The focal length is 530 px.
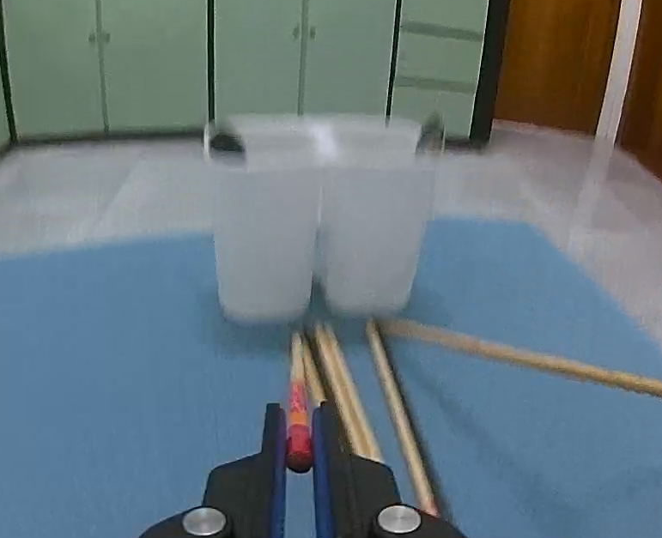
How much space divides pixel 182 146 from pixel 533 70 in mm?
1884

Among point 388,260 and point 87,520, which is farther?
point 388,260

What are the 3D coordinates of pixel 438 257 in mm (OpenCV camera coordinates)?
(95, -10, 463)

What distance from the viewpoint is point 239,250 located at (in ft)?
1.077

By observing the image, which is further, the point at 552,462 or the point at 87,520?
the point at 552,462

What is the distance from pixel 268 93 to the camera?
2.067 meters

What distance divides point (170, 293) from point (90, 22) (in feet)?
6.414

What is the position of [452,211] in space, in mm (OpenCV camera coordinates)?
(410, -193, 1735)

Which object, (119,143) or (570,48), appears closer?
(119,143)

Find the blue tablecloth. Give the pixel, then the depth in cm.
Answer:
[57, 386], 29.4 cm

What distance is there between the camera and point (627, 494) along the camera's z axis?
0.255 meters

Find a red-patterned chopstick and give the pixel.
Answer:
(298, 405)

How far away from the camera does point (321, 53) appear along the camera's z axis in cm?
198.8

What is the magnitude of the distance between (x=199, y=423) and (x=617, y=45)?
10.215 ft

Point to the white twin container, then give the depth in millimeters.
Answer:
(315, 232), 343 millimeters

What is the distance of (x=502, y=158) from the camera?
7.391ft

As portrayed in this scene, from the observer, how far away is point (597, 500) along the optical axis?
0.253 m

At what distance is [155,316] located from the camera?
362 mm

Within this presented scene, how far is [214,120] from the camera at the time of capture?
6.936ft

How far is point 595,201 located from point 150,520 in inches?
84.55
